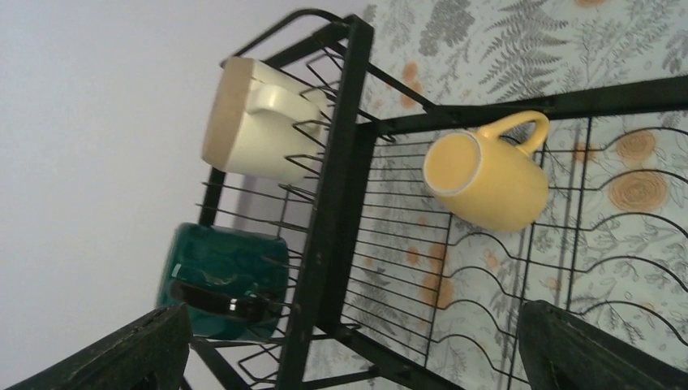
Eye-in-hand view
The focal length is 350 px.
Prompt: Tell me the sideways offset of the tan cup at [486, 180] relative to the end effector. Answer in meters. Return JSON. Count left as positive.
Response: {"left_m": -0.106}

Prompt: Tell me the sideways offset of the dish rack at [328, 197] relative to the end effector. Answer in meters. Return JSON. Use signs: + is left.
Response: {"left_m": 0.014}

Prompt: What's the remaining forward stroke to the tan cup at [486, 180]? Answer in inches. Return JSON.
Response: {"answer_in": 7.2}

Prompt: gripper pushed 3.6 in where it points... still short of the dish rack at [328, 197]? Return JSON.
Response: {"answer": true}

